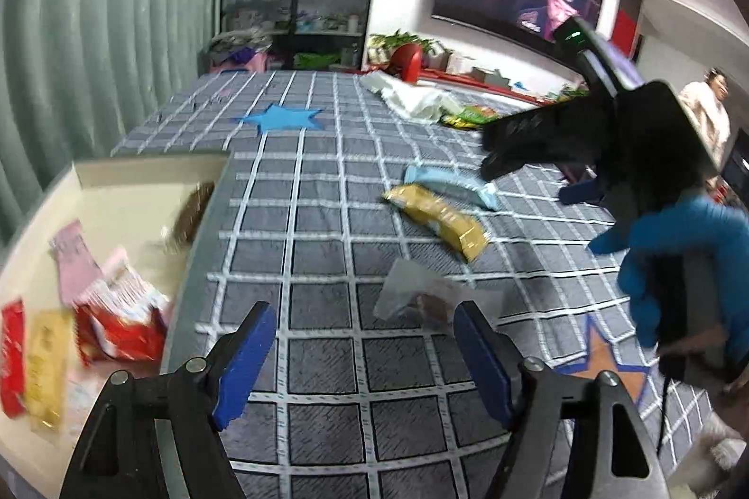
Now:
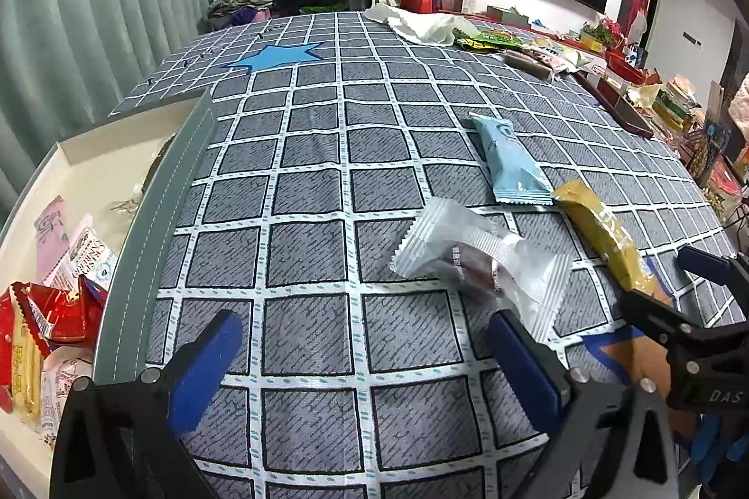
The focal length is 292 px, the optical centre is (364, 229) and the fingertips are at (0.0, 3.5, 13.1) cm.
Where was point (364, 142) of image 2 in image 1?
[361, 218]
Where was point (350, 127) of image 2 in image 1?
[350, 204]
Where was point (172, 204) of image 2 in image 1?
[206, 252]
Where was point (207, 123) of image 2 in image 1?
[229, 181]
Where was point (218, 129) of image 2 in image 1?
[236, 186]
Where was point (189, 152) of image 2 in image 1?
[218, 209]
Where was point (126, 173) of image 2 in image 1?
[152, 213]
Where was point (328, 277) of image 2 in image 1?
[338, 325]
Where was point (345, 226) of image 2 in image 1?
[349, 287]
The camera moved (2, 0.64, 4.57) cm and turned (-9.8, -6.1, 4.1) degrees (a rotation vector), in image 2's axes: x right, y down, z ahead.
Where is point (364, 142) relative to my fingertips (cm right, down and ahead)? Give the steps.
Same point in image 1: (361, 218)
Lens distortion: small
Without the rotation = (361, 218) rotated by (9.8, 6.1, -4.1) degrees = (390, 166)
Parallax in x = 390 - 364 = 26 px
Pixels from centre = 390 - 364 = 26 px
Depth = (focal length * move right - pixels from centre * move ahead) / parallax = (292 * 2 - 26 * 4.57) / 26 = (584 - 118.82) / 26 = 465.18 / 26 = 17.9 cm
Right of the camera: about 0.0 cm
Down from the camera: about -5.5 cm
From the fingertips = (right, down, depth) - fingertips = (0.0, -5.5, 17.9) - (0.0, 3.5, 13.1) = (0.0, -9.0, 4.8) cm
Between the fingers? no
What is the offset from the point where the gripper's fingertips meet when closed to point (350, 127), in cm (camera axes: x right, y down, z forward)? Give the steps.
Same point in image 1: (350, 204)
Lens distortion: small
Without the rotation = (350, 204) rotated by (9.8, 6.1, -4.1) degrees = (378, 152)
Parallax in x = 378 - 350 = 28 px
Pixels from centre = 378 - 364 = 14 px
Depth = (focal length * move right - pixels from centre * move ahead) / parallax = (292 * 2 - 14 * 4.57) / 28 = (584 - 63.98) / 28 = 520.02 / 28 = 18.6 cm
Right of the camera: about -0.9 cm
Down from the camera: about -6.8 cm
From the fingertips = (right, down, depth) - fingertips = (-0.9, -6.8, 18.6) - (0.0, 3.5, 13.1) = (-0.9, -10.3, 5.5) cm
Between the fingers? no
